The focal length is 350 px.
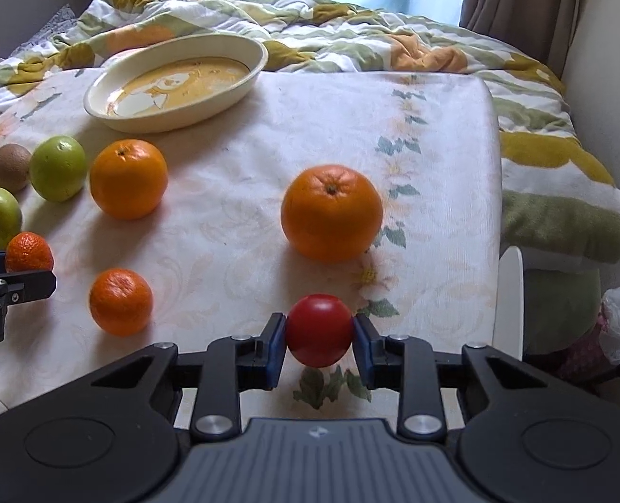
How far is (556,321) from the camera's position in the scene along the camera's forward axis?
460 millimetres

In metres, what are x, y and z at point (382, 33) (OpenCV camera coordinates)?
(0.193, -0.585, 0.814)

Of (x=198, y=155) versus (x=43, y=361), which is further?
(x=198, y=155)

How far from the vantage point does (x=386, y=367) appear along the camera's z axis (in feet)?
0.319

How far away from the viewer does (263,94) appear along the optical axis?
32.1 cm

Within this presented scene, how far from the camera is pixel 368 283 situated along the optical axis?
0.197 m

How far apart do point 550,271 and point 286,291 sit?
16.52 inches

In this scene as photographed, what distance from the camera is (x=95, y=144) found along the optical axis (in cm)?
28.4

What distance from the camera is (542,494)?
0.034 metres

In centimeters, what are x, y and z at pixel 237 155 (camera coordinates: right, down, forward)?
(-5.6, -7.4, 26.5)

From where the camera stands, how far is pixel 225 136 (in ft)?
0.918

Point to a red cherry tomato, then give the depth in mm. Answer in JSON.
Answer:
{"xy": [319, 337], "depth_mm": 126}

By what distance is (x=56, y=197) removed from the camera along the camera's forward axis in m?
0.224

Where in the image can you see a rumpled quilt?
[360,35]

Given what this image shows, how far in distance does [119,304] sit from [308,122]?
0.213m

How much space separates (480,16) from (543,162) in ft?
3.194

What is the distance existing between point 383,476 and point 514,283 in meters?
0.146

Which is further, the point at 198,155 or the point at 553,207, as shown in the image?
the point at 553,207

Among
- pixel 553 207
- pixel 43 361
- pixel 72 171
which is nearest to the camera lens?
pixel 43 361
